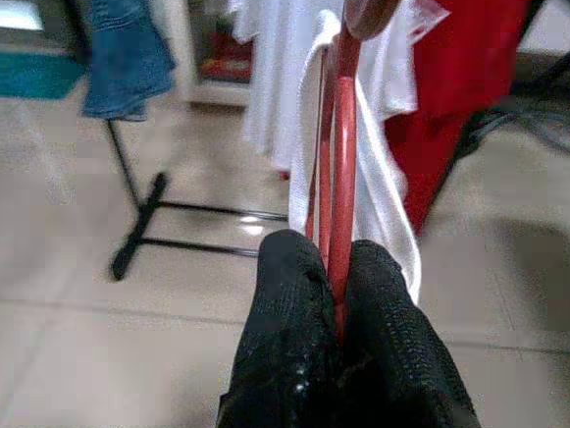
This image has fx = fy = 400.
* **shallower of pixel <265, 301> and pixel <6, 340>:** pixel <265, 301>
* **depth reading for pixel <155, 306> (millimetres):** 952
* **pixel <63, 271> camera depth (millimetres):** 1017
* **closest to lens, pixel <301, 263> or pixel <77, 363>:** pixel <301, 263>
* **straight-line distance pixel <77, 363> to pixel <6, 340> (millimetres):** 186
